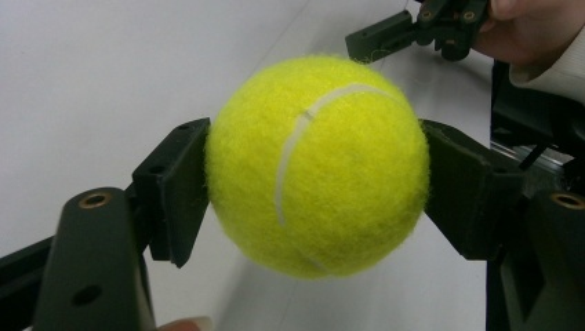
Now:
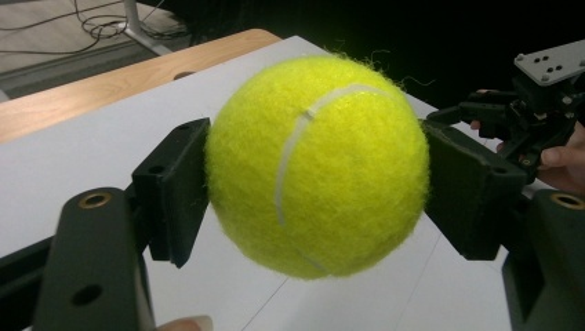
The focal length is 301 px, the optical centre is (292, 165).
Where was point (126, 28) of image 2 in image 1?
out of view
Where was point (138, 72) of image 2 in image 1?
out of view
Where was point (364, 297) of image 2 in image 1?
[217, 306]
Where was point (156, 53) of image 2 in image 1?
out of view
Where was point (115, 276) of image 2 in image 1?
on the gripper
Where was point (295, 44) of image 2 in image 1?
out of view
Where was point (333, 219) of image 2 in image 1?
moved
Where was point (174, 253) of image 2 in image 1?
on the gripper
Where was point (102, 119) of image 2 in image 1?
out of view
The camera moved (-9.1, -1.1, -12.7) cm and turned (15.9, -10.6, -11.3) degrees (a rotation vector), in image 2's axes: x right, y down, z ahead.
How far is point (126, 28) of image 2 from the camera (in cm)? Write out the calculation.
Match in image 1: out of view, so can't triangulate
Estimated depth ≈ 185.0 cm
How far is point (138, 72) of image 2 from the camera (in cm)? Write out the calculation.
Match in image 1: out of view, so can't triangulate
Estimated depth ≈ 46.4 cm
